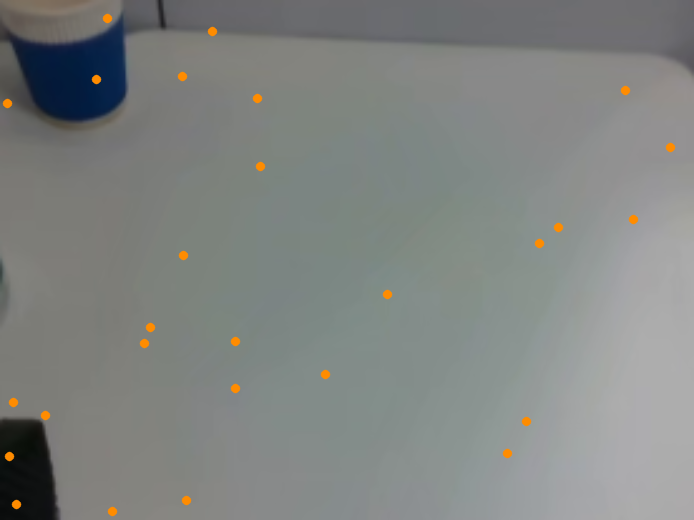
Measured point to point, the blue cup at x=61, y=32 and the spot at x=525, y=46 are 32.1cm apart.
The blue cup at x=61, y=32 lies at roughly 50.9cm from the camera.
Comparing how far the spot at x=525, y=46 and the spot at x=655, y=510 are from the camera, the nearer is the spot at x=655, y=510.
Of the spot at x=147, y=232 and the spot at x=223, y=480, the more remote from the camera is the spot at x=147, y=232.
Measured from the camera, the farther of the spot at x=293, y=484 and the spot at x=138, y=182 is the spot at x=138, y=182.
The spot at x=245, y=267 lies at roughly 49.0cm from the camera.
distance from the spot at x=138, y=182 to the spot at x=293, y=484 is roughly 22.4cm
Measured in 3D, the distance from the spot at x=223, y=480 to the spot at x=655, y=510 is 19.4cm.
